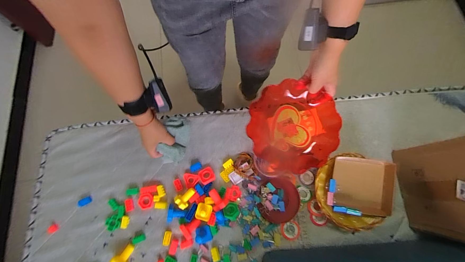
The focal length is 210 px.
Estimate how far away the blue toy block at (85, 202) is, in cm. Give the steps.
Endpoints: (77, 204), (92, 198)
Physical size ≈ 4.7 cm
Size in pixels = √((92 - 77)² + (204 - 198)²) = 16 px
Depth = focal length × physical size / size in pixels = 210 × 4.7 / 16 = 61.7 cm
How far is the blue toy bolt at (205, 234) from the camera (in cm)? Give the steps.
Endpoints: (203, 225), (203, 244)
Physical size ≈ 5.1 cm
Size in pixels = 244 - 225 = 19 px
Depth = focal length × physical size / size in pixels = 210 × 5.1 / 19 = 56.4 cm
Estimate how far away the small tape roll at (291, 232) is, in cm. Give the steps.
Endpoints: (291, 220), (291, 241)
Physical size ≈ 5.7 cm
Size in pixels = 241 - 220 = 21 px
Depth = focal length × physical size / size in pixels = 210 × 5.7 / 21 = 57.0 cm
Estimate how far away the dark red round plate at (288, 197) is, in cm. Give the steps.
Endpoints: (279, 176), (279, 224)
Physical size ≈ 13.0 cm
Size in pixels = 224 - 176 = 48 px
Depth = focal length × physical size / size in pixels = 210 × 13.0 / 48 = 56.9 cm
